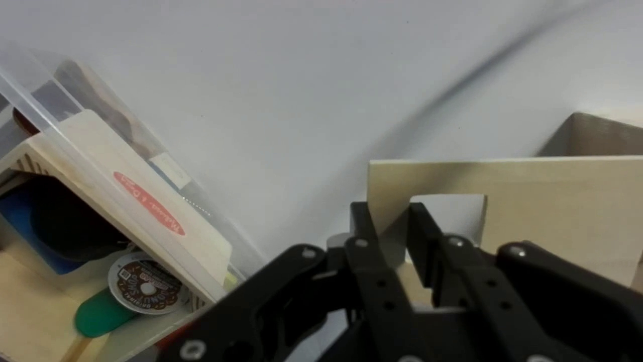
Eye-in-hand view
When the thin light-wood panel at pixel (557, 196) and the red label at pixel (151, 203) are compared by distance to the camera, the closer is the thin light-wood panel.
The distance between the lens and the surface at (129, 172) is 8.8 inches.
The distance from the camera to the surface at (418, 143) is 11.3 inches.
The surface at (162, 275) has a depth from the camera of 9.0 inches.
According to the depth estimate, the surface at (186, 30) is 10.1 inches from the camera.
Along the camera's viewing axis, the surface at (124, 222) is 7.7 inches out.
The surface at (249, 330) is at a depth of 3.5 inches.
